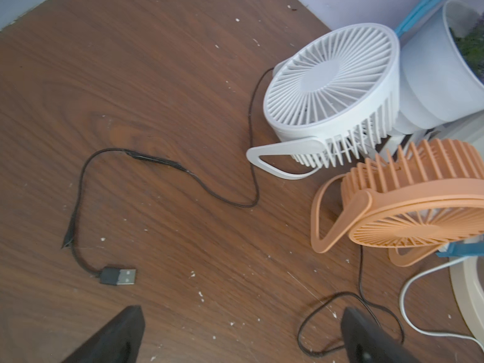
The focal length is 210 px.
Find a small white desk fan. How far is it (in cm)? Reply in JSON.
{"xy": [338, 133], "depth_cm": 20.1}
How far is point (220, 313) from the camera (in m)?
0.216
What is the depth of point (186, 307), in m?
0.205
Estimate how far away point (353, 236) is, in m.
0.248
